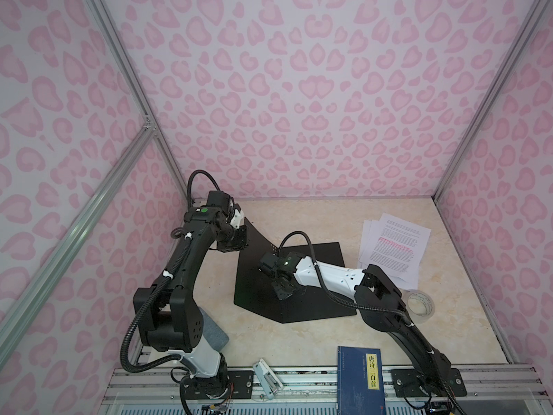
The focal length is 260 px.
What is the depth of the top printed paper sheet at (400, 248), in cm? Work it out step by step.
Actual size: about 19.2 cm
Edges: (376, 242), (424, 254)
Size in the image = sqrt((424 - 376)^2 + (254 - 242)^2) = 49 px
Depth = focal length * actual size / size in the image = 260 * 19.2 / 49 = 101.9 cm
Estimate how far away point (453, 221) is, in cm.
116.6
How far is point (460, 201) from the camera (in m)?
1.110
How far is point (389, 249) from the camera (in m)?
1.054
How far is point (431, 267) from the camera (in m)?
1.003
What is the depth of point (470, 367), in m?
0.782
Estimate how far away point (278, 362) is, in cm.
79.1
